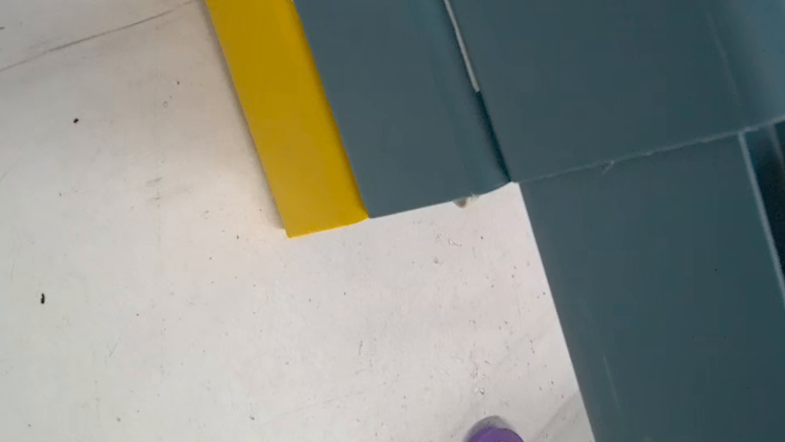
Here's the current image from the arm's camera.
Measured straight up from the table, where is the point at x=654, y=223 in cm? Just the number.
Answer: 18.8
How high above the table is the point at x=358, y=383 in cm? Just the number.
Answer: 0.0
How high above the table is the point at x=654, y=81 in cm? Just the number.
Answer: 19.9
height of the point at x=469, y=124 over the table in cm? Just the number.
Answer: 14.6
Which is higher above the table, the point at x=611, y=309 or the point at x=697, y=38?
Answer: point at x=697, y=38
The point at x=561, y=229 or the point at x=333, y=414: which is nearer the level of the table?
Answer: point at x=333, y=414
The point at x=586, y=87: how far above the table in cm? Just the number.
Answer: 18.3
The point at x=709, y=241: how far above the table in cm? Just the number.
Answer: 19.9
